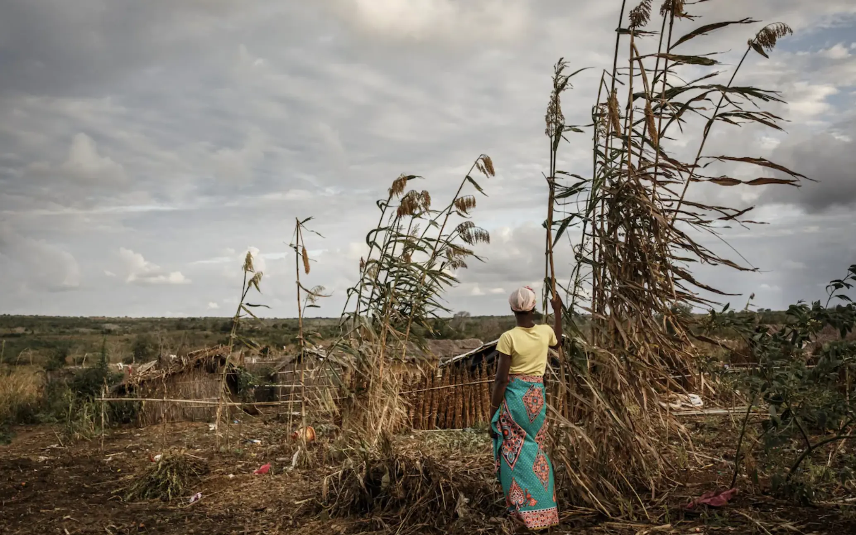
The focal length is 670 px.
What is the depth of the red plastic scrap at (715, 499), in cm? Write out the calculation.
Endpoints: (689, 502), (734, 495)
True size ~ 29.5 cm
Apparent size = sqrt((734 - 689)**2 + (502 - 495)**2) = 46 px
Distance = focal length * true size / apparent size = 670 * 29.5 / 46 = 429.7 cm
